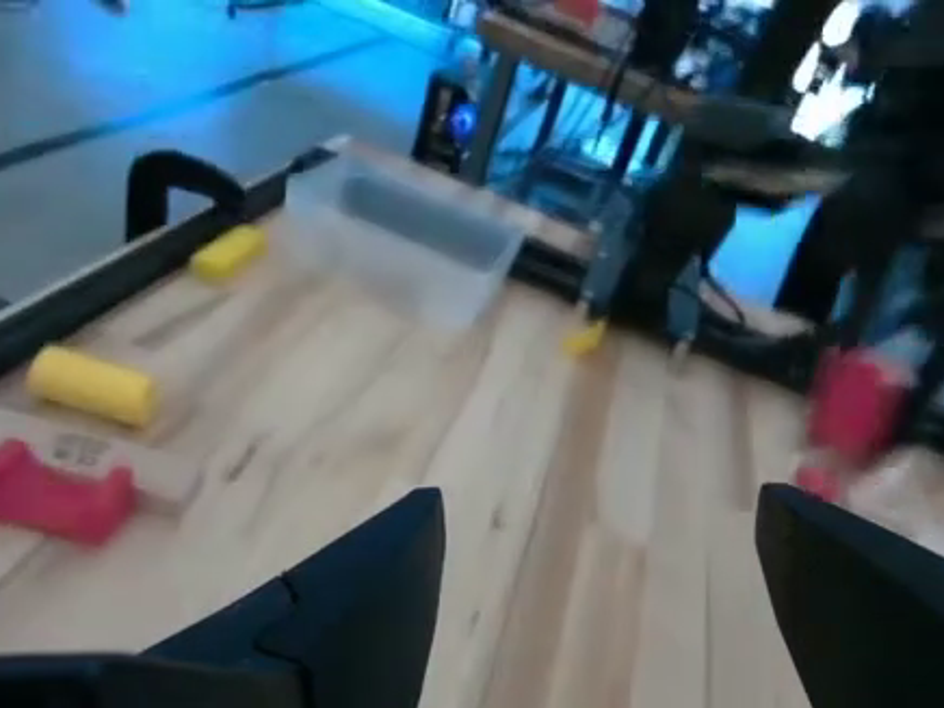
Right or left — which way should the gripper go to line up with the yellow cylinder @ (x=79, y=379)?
Left.
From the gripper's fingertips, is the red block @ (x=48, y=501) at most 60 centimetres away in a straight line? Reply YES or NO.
YES.
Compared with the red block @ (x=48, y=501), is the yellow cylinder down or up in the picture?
Up.
